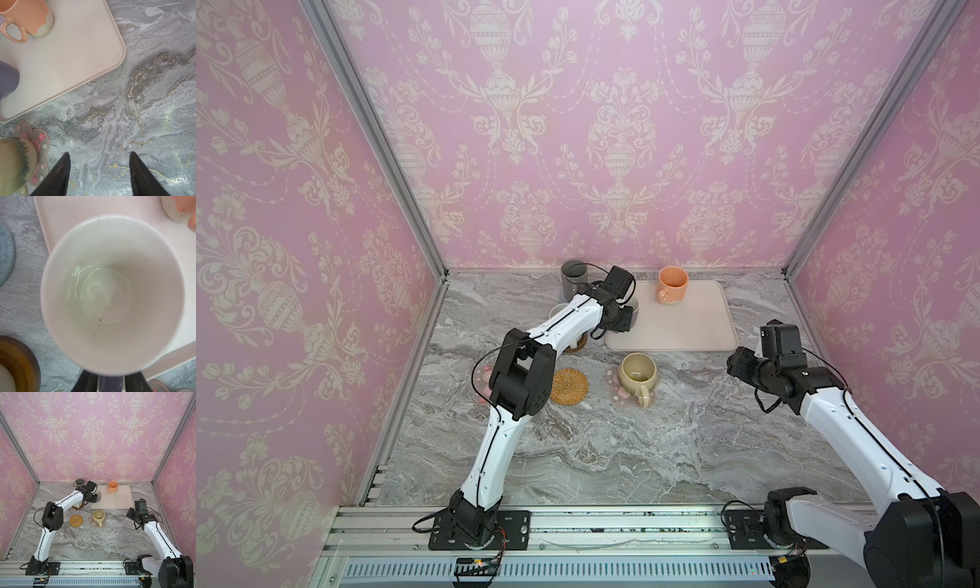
Q: up or down in the cam view to aim at the blue coaster at column 3, row 263
A: up
Q: Is the blue coaster at column 3, row 263 left or right of the gripper, and by how much?
A: 0.128 metres left
Q: Robot self-check: advance 0.1 metres in gripper direction; still short of the blue coaster at column 3, row 263? (Y/N)
A: N
